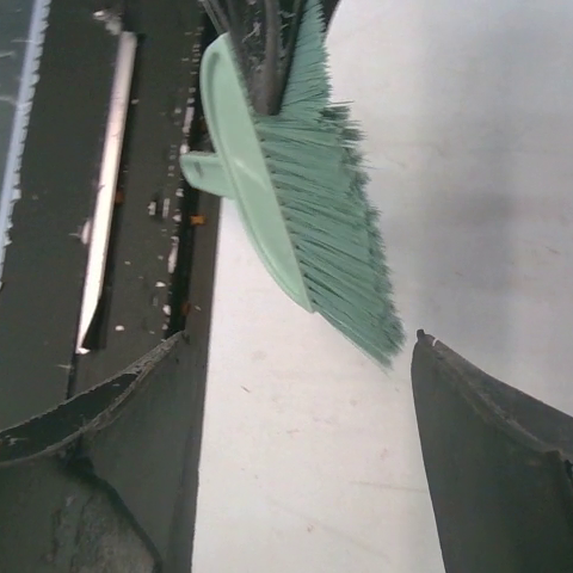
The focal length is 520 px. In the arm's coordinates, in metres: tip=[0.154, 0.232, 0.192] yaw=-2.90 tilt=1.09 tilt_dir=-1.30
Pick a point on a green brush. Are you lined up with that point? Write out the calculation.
Green brush: pixel (281, 167)
Where the gripper would land if lowered vertically: (319, 370)
Offset right in the image ≈ -0.010 m
Offset up in the image ≈ 0.068 m
Image right, in the arm's axes = (cos(yaw), sin(yaw)) = (cos(-2.90), sin(-2.90)) = (-0.971, -0.239)
Image up, in the arm's axes = (-sin(yaw), cos(yaw)) = (0.239, -0.971)
Move = offset right × image right + offset up × image up = -0.010 × (-0.971, -0.239) + 0.068 × (0.239, -0.971) = (0.026, -0.064) m
Goal = tip + move = (0.154, 0.232) + (0.026, -0.064) = (0.180, 0.168) m
Distance to move = √(0.026² + (-0.064)²) = 0.069 m
Lined up (within 0.02 m)? 0.069 ≥ 0.02, so no
